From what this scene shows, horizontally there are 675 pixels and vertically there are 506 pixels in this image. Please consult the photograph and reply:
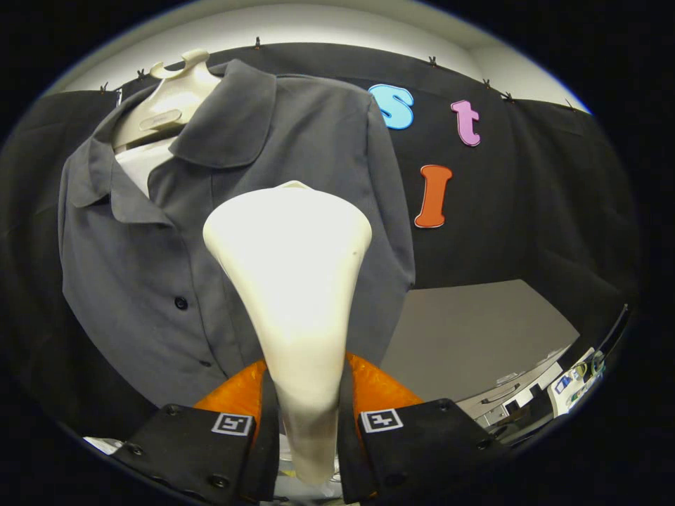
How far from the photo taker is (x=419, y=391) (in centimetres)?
26.0

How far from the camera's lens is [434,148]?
82.4 cm

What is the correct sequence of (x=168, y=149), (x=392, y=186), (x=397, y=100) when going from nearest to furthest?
(x=168, y=149)
(x=392, y=186)
(x=397, y=100)

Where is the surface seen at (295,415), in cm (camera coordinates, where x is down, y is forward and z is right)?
(10.2, 9.4, -1.9)

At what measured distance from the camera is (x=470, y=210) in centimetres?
97.4

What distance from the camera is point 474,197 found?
94.9cm

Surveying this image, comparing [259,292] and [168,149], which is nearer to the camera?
[259,292]

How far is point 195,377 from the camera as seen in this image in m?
0.22

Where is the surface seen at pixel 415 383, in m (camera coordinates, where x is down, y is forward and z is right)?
(0.216, 0.275, 0.122)

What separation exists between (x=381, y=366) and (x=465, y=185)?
983 millimetres

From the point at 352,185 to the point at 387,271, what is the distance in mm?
107

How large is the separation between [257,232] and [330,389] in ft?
0.33

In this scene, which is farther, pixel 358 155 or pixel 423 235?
pixel 423 235

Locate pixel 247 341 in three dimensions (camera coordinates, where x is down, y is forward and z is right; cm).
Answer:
(10.8, 21.6, -9.4)

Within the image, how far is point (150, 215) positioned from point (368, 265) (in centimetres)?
22.0

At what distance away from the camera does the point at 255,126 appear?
0.17m

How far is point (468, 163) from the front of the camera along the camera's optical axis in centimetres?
87.0

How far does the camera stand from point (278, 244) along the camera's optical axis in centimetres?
11.0

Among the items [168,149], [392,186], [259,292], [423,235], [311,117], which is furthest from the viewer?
[423,235]

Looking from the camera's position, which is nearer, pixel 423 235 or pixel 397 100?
pixel 397 100

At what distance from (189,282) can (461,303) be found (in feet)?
1.70

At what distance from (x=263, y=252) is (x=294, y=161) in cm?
13.2

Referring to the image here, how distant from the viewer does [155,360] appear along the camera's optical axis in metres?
0.20
